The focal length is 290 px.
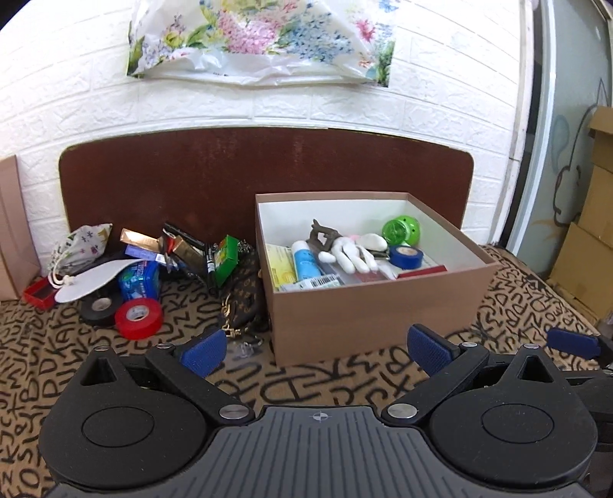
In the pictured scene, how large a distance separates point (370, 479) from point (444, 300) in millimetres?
329

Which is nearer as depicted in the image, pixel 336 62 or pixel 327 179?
pixel 336 62

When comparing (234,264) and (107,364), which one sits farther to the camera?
(234,264)

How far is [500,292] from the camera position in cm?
48.1

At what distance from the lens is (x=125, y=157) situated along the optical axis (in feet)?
1.24

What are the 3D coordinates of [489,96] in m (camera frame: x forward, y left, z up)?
(0.539, -0.433, 0.415)

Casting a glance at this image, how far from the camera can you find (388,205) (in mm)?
544

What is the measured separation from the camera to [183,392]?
67mm

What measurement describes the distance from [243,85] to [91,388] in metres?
0.48

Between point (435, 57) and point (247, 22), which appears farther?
point (435, 57)

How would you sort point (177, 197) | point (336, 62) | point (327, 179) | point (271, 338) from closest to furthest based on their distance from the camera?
point (271, 338)
point (336, 62)
point (177, 197)
point (327, 179)

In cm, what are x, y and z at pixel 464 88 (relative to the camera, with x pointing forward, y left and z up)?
(51.3, -33.9, 40.1)

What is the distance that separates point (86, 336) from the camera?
29.9 cm

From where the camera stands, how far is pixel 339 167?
0.49 m

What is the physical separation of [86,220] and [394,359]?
22.31 inches

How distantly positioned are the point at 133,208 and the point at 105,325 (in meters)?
0.21

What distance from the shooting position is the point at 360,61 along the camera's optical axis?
38.1 cm

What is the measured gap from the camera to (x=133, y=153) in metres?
0.38

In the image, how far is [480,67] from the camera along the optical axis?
1.618 ft

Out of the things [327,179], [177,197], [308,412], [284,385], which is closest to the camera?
[308,412]

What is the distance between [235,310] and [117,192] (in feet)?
1.00

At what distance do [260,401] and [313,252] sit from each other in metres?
0.22

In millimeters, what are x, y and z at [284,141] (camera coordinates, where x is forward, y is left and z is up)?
(446, 56, 198)
